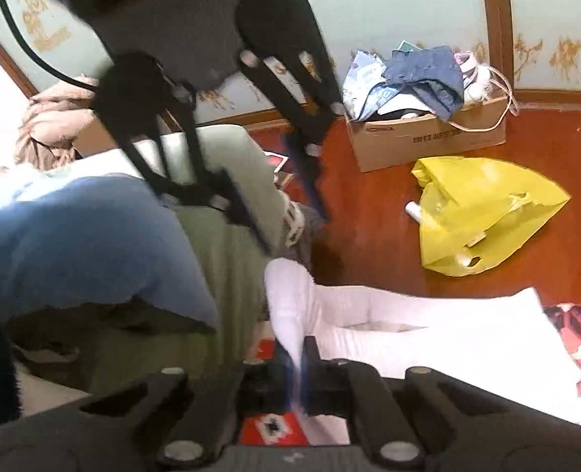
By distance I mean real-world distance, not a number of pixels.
What distance is there between the spot at pixel (378, 406) and the spot at pixel (371, 51)?
~52.7 in
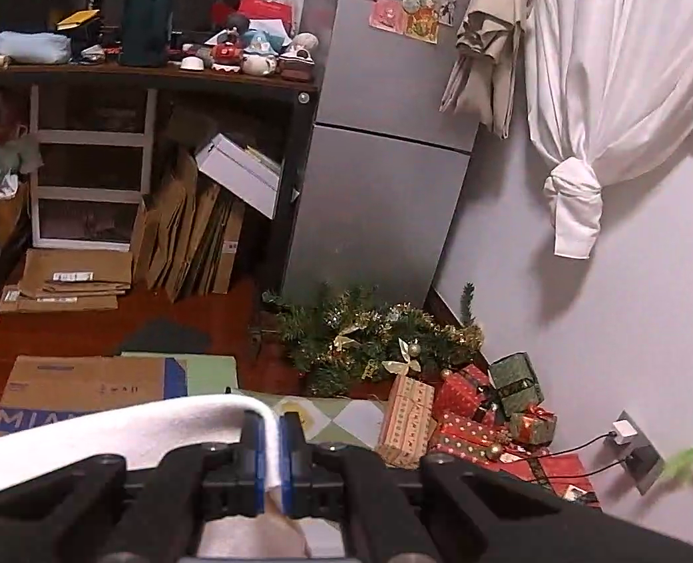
What distance is there between the spot at pixel (132, 116) and the spot at pixel (329, 180)?
~27.2 in
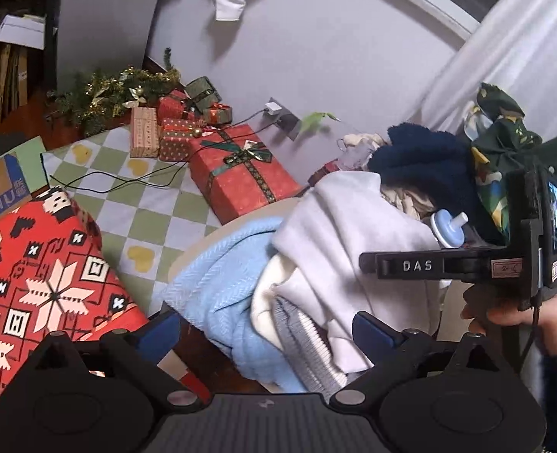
What distance is there between the spot at pixel (361, 86) and the spot at pixel (201, 299)?
~28.6 in
